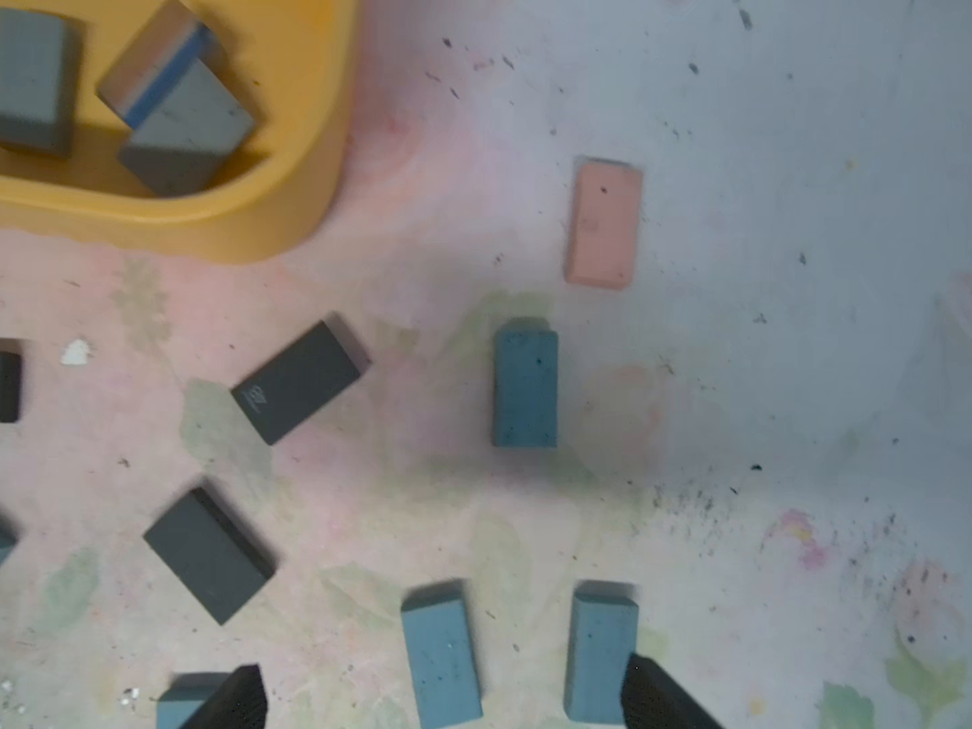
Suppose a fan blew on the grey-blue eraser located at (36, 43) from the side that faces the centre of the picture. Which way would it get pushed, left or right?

Left.

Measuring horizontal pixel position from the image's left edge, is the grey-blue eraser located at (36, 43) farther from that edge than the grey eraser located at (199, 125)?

No.

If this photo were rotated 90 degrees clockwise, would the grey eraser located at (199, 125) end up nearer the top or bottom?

Top.

